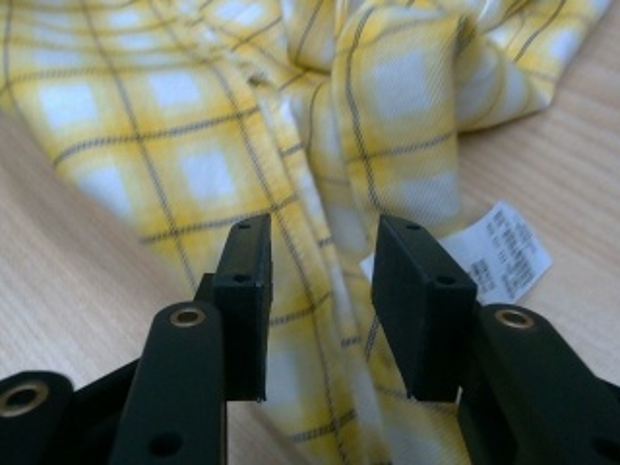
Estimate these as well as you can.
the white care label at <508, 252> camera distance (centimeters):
12.4
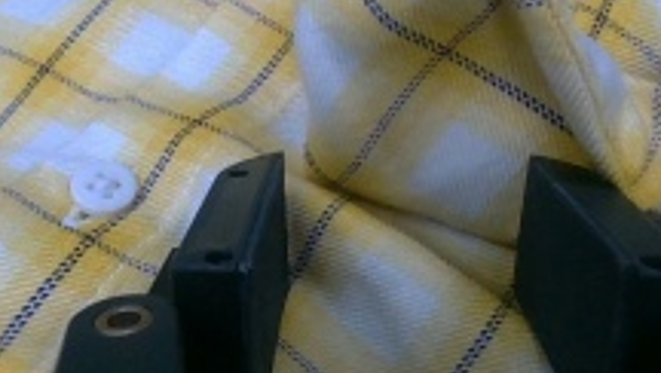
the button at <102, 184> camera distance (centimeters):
11.3
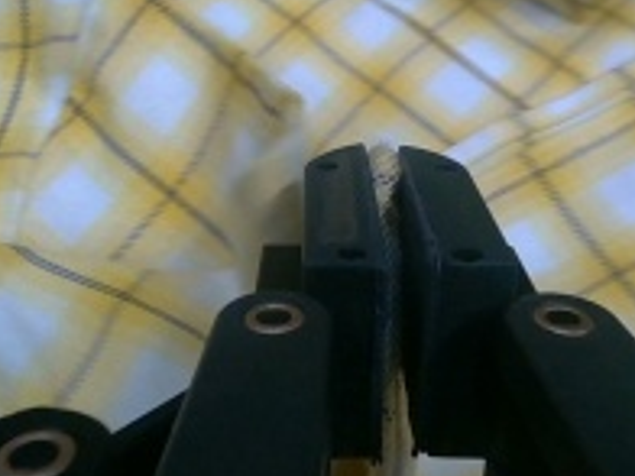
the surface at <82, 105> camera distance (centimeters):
15.9
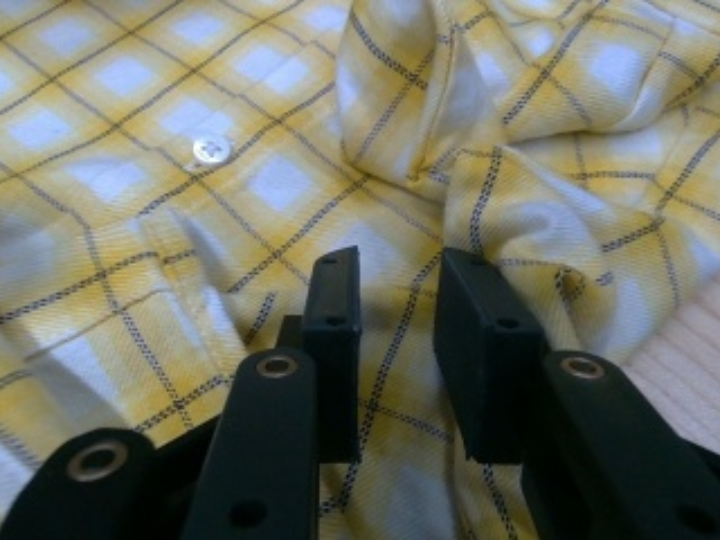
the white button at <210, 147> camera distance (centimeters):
13.2
